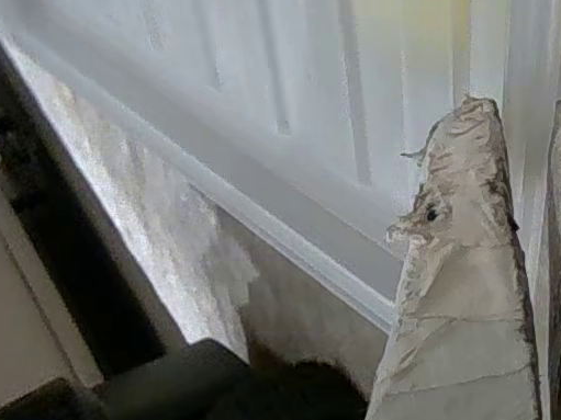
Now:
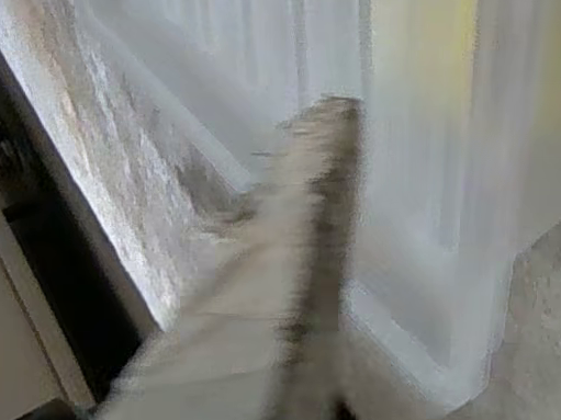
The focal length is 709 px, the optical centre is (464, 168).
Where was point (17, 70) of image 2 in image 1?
[17, 58]
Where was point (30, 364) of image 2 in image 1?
[37, 346]
